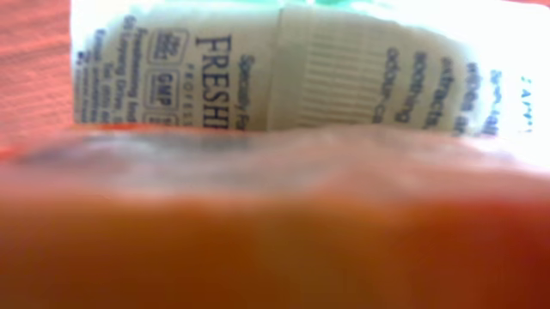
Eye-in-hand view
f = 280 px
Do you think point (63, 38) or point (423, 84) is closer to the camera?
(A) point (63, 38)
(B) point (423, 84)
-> (B) point (423, 84)
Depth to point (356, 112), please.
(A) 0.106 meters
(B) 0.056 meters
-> (A) 0.106 meters
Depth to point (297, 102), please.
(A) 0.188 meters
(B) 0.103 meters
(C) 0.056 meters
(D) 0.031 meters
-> (B) 0.103 meters
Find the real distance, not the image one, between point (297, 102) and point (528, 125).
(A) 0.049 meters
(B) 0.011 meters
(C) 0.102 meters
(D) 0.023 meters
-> (C) 0.102 meters
